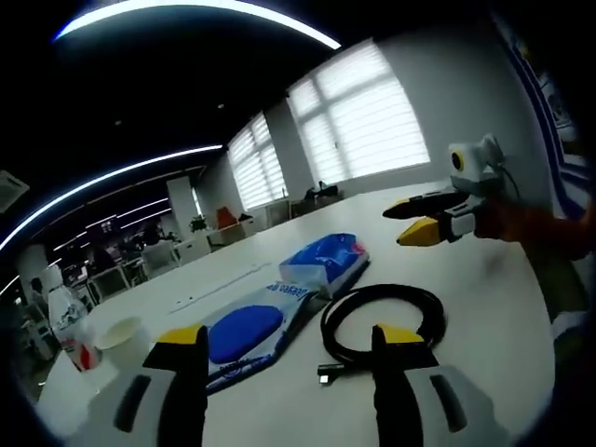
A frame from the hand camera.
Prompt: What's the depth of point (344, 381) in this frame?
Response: 0.13 m.

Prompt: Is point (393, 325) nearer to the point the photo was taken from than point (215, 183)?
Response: Yep.

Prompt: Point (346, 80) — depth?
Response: 2.00 m.

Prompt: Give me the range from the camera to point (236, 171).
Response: 4.96 m.

